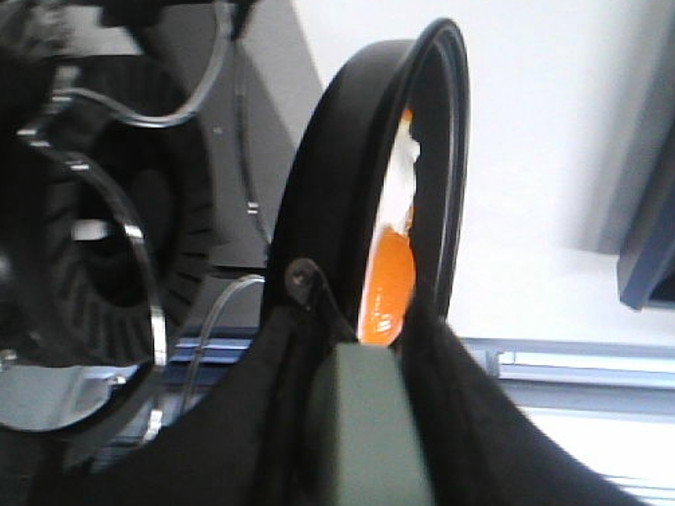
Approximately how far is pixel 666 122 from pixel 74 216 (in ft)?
1.734

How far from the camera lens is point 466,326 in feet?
3.883

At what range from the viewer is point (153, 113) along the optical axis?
0.246m

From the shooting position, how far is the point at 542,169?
2.207ft

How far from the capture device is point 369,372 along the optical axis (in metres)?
0.100

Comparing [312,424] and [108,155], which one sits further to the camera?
[108,155]

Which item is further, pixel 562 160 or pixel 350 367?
pixel 562 160

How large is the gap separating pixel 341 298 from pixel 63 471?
0.552 ft

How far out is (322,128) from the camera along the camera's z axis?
0.159 metres

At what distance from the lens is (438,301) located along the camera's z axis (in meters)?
0.289

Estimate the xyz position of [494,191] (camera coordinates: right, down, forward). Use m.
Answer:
(0.176, -0.069, 0.728)

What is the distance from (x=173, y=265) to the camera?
10.55 inches

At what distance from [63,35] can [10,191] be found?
0.067 meters

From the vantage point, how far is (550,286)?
0.963 m

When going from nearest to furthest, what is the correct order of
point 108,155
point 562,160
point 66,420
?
point 108,155
point 66,420
point 562,160

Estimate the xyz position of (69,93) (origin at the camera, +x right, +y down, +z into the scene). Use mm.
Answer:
(-80, -48, 198)

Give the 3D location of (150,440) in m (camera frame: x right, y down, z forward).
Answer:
(-0.021, 0.021, 0.076)

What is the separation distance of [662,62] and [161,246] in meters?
0.428

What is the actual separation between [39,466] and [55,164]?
0.111 m

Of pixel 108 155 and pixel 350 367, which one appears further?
pixel 108 155

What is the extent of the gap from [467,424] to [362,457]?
0.54 inches

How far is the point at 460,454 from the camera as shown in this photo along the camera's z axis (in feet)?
0.260

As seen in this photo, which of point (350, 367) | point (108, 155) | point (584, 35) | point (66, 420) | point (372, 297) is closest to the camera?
point (350, 367)
